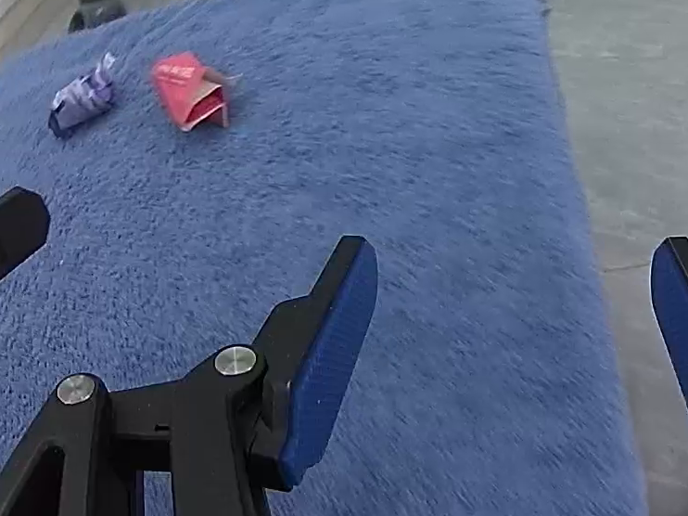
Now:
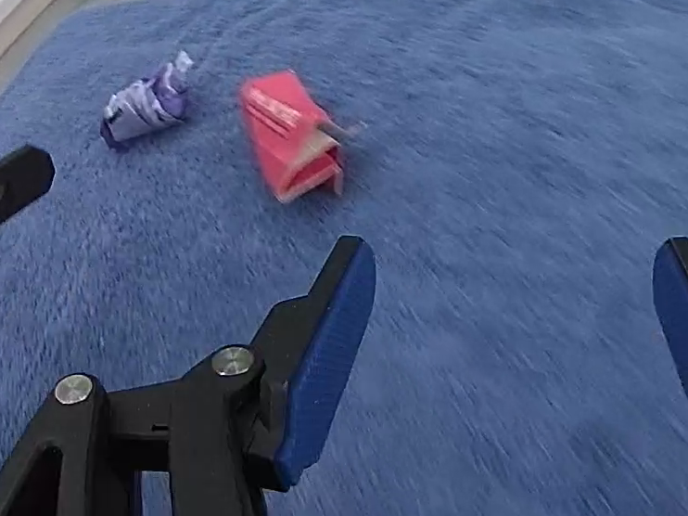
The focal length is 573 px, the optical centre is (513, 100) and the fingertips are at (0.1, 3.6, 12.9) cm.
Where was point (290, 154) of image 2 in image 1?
[188, 97]
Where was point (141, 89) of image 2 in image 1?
[78, 84]
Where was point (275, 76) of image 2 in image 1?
[177, 56]
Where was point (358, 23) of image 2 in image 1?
[235, 19]
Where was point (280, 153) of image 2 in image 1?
[181, 97]
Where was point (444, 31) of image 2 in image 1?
[298, 12]
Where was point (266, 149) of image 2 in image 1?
[172, 98]
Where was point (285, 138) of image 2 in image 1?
[184, 86]
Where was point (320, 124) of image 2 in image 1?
[207, 74]
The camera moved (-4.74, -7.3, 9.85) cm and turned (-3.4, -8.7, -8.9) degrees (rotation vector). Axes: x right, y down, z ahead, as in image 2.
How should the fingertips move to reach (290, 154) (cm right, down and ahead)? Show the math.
In image 1: (188, 97)
Lens distortion: too large to triangulate
Depth ~ 23.9 cm
Right of the camera ~ -9.9 cm
Down from the camera ~ 2.4 cm
From the fingertips = (right, down, depth) - fingertips = (-9.9, 2.4, 23.9) - (0.1, 3.6, 12.9) = (-10.0, -1.2, 11.0) cm
Would closing now pinch that exact spot? no
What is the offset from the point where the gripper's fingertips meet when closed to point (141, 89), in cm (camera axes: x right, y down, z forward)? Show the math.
In image 1: (78, 84)
Lens distortion: too large to triangulate
Depth ~ 28.0 cm
Right of the camera ~ -21.5 cm
Down from the camera ~ -0.7 cm
From the fingertips = (right, down, depth) - fingertips = (-21.5, -0.7, 28.0) - (0.1, 3.6, 12.9) = (-21.6, -4.3, 15.1) cm
Would closing now pinch that exact spot? no
